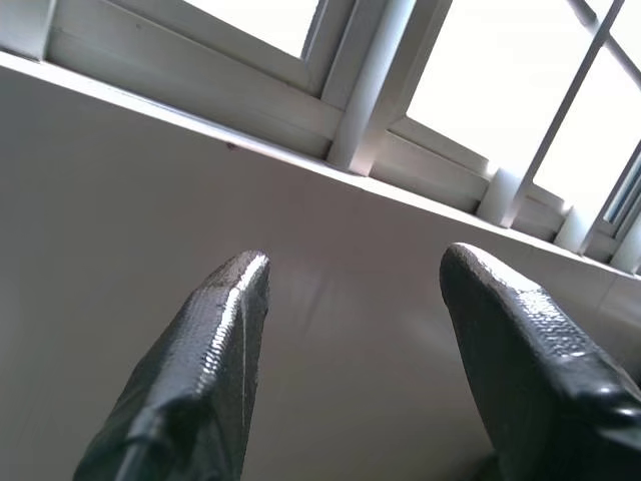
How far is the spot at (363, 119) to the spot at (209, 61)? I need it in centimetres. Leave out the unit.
12.5
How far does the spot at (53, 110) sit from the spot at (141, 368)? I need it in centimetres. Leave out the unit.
13.6
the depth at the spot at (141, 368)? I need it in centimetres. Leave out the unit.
6.1
